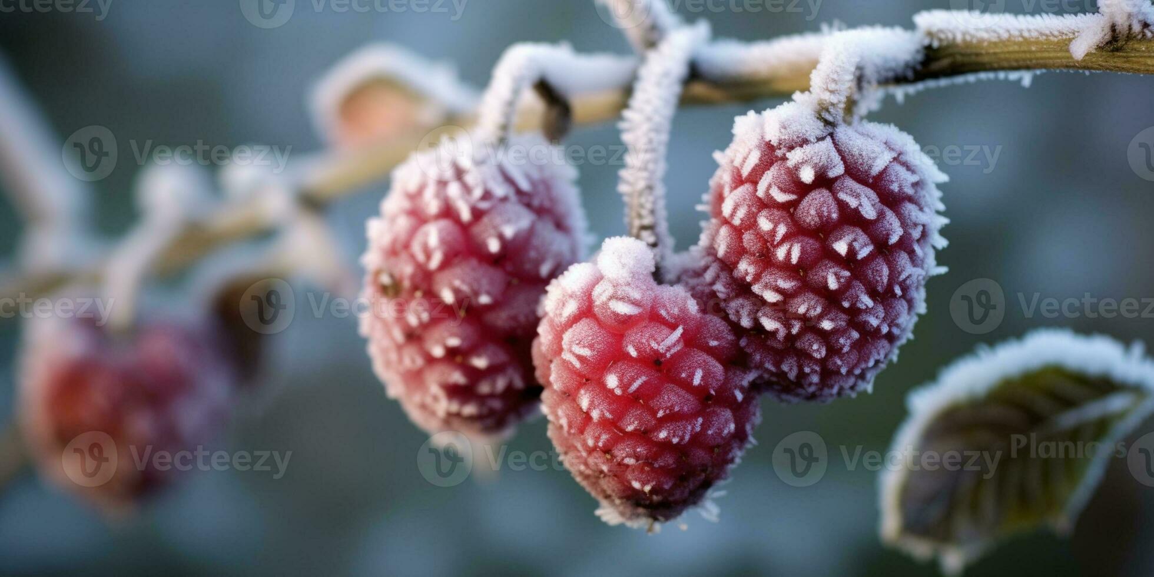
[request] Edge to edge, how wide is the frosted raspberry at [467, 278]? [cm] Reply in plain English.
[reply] The frosted raspberry at [467, 278] is approximately 1.4 cm in width.
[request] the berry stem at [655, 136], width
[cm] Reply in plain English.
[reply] The width of the berry stem at [655, 136] is 0.3 cm.
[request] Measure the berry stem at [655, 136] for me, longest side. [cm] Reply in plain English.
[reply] The length of the berry stem at [655, 136] is about 1.7 cm.
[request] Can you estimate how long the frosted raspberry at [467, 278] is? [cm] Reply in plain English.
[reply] The maximum extent of the frosted raspberry at [467, 278] is roughly 2.3 cm.
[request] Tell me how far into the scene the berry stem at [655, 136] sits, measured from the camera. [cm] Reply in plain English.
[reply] In this image, the depth of the berry stem at [655, 136] is roughly 8.0 cm.
